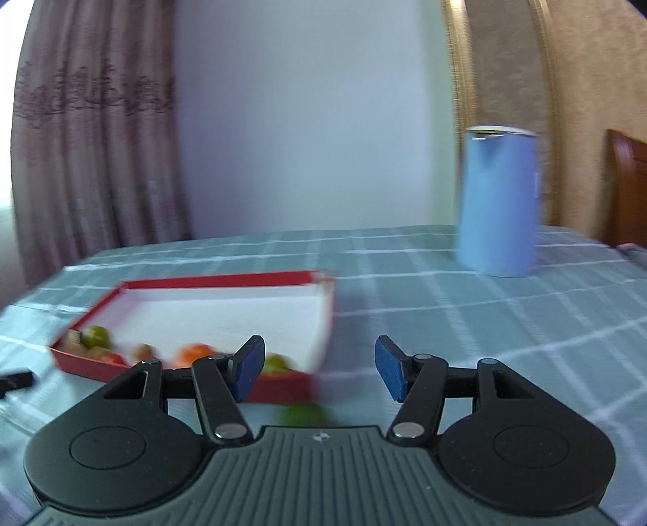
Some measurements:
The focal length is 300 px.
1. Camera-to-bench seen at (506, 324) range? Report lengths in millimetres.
295 millimetres.
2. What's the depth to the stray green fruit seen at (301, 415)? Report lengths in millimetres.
183 millimetres.
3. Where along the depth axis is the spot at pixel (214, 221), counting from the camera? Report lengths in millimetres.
1367 millimetres.
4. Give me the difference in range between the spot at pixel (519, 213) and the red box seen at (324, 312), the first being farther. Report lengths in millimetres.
57 millimetres.
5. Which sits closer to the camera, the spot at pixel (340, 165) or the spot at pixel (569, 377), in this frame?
The spot at pixel (569, 377).
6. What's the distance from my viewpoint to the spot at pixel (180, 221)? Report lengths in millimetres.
1375 millimetres.
